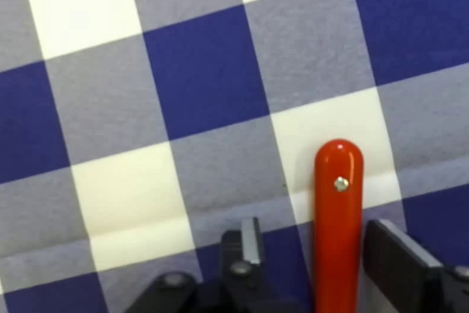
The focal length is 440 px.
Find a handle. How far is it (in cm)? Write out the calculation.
Location: (339, 162)
Edge pixels: (313, 239), (360, 241)
Size in pixels = sqrt((360 - 313)^2 + (241 - 239)^2) = 47 px
Physical size: about 1.7 cm
Distance = focal length * physical size / size in pixels = 440 * 1.7 / 47 = 15.9 cm
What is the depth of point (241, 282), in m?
0.120
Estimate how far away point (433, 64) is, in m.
0.161
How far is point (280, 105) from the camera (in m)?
0.166
